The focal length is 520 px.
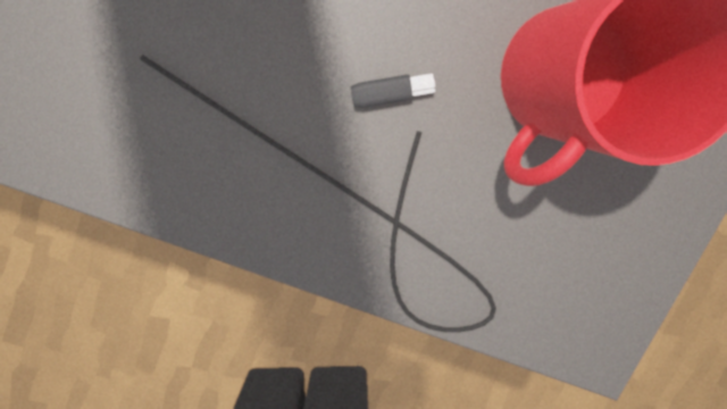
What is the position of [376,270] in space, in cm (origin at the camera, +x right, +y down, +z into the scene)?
(1.0, 4.9, 37.8)

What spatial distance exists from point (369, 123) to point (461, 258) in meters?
0.120

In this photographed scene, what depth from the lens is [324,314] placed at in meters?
1.159

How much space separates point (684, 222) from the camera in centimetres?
38.2

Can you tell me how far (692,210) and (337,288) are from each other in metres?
0.267

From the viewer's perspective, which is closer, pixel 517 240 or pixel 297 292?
pixel 517 240

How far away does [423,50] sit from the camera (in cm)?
34.1

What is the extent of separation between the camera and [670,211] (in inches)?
14.93

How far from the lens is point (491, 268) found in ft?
1.254

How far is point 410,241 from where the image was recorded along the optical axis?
14.71 inches

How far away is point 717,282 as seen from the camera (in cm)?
119.4

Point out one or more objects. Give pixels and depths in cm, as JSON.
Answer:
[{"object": "plug", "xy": [391, 90], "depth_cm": 33.5}, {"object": "mug", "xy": [626, 82], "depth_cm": 34.6}]

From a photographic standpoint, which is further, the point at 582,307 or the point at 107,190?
the point at 582,307

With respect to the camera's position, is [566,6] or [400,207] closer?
[566,6]

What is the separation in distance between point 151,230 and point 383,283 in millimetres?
169

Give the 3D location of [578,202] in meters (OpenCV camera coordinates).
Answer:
(0.156, -0.001, 0.373)

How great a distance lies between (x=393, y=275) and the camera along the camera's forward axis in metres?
0.375

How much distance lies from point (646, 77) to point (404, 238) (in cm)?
18.7
